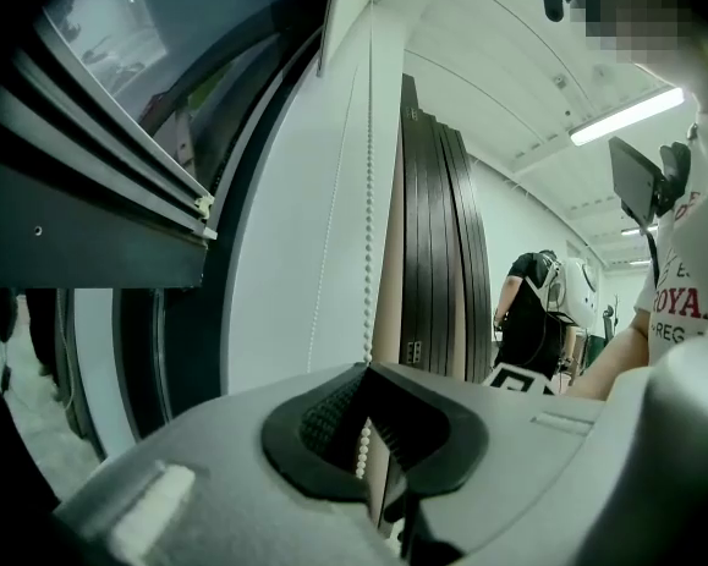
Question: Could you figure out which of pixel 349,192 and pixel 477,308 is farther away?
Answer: Pixel 477,308

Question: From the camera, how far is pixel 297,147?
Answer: 296 mm

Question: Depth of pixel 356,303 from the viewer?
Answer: 316 mm

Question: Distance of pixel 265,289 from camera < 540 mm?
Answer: Yes

